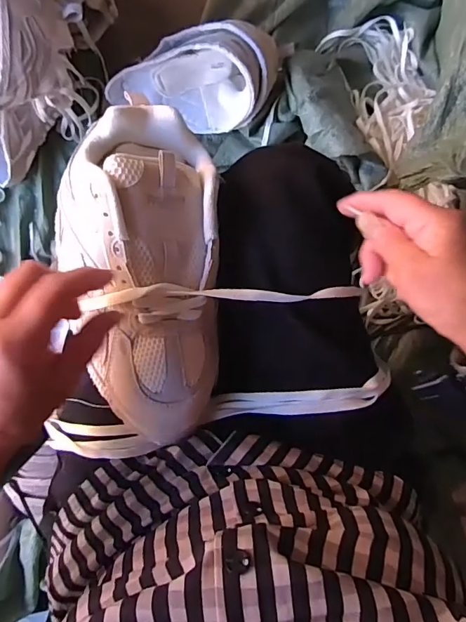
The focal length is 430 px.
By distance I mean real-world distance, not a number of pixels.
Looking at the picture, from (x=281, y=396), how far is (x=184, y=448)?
0.306ft

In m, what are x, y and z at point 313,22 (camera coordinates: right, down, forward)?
(0.143, -0.515, 0.766)

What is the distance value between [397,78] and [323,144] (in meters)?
0.254

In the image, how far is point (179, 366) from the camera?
32.6 cm

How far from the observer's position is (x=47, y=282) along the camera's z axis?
246 mm

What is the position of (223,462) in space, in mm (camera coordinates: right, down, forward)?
(-7, 120, 338)

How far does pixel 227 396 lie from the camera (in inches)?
15.31

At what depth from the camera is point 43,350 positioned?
245mm

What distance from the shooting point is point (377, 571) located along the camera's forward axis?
243 mm

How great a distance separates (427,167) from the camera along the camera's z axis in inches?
19.67

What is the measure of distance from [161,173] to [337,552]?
262 mm

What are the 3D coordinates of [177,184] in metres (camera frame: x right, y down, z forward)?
(-0.040, -0.090, 0.304)

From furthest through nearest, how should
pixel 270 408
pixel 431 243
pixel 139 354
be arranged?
1. pixel 270 408
2. pixel 139 354
3. pixel 431 243

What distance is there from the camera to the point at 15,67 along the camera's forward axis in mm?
503

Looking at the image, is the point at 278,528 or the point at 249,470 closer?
the point at 278,528

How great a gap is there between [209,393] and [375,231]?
189mm

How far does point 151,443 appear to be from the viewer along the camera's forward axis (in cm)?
35.9

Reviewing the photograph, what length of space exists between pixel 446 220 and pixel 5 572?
705 mm

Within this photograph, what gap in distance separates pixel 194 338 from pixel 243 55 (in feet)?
1.560

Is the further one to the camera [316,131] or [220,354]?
[316,131]

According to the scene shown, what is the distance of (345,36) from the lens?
0.736m

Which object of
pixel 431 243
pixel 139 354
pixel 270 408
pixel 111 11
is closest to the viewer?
pixel 431 243
